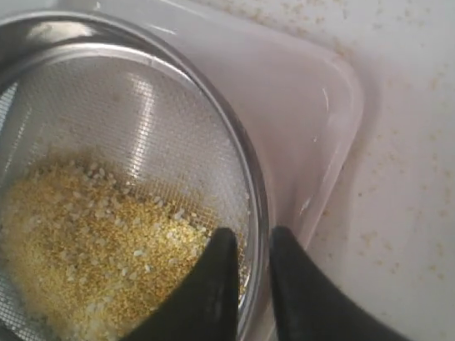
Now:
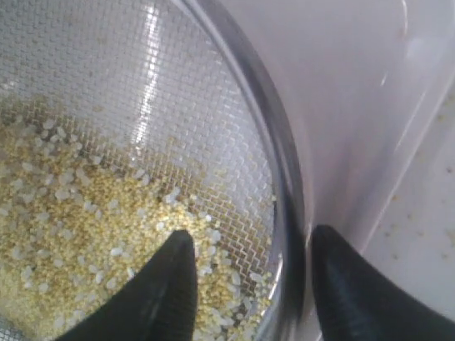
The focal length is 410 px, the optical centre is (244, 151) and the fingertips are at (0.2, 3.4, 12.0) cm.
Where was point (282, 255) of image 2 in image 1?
[254, 252]
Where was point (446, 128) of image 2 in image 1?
[356, 168]
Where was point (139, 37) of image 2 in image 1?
[164, 110]
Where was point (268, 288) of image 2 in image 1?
[243, 276]
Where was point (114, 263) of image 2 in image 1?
[136, 262]
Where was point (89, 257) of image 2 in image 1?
[117, 258]
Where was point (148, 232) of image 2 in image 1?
[161, 239]
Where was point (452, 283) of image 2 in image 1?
[368, 273]
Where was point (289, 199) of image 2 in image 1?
[257, 210]
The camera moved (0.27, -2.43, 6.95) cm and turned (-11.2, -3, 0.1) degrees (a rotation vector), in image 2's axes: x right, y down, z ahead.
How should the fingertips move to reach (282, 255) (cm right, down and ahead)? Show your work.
Same point in image 1: (254, 252)
Lens distortion: small
Without the rotation = (254, 252) rotated by (11.2, 3, -0.1) degrees = (275, 170)
Disparity in y = 170 - 255 = -85 px
Pixels from centre = 170 - 151 = 19 px
Depth = (focal length * move down - pixels from centre * move ahead) / disparity = (410 * (-2.43) - 19 * 6.95) / (-85) = (-996.3 - 132.05) / (-85) = -1128.35 / (-85) = 13.3 cm
Right of the camera = (x - centre x) * depth / focal length = (282 - 244) * 13.3 / 410 = 1.2 cm
Down from the camera = (y - centre y) * depth / focal length = (255 - 151) * 13.3 / 410 = 3.4 cm
Offset = (right, down, depth) - fingertips = (1.2, 3.4, 13.3) - (0.2, 3.4, 12.0) = (1.0, 0.0, 1.3) cm
Between the fingers? maybe
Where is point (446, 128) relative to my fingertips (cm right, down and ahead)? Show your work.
Same point in image 1: (356, 168)
Lens distortion: small
Without the rotation = (356, 168) rotated by (11.2, 3, -0.1) degrees = (381, 87)
Disparity in x = 381 - 446 = -65 px
Pixels from centre = 381 - 244 = 137 px
Depth = (focal length * move right - pixels from centre * move ahead) / disparity = (410 * 0.27 - 137 * 6.95) / (-65) = (110.7 - 952.15) / (-65) = -841.45 / (-65) = 12.9 cm
Right of the camera = (x - centre x) * depth / focal length = (446 - 244) * 12.9 / 410 = 6.4 cm
Down from the camera = (y - centre y) * depth / focal length = (128 - 151) * 12.9 / 410 = -0.7 cm
Offset = (right, down, depth) - fingertips = (6.4, -0.7, 12.9) - (0.2, 3.4, 12.0) = (6.2, -4.1, 0.9) cm
Between the fingers? no
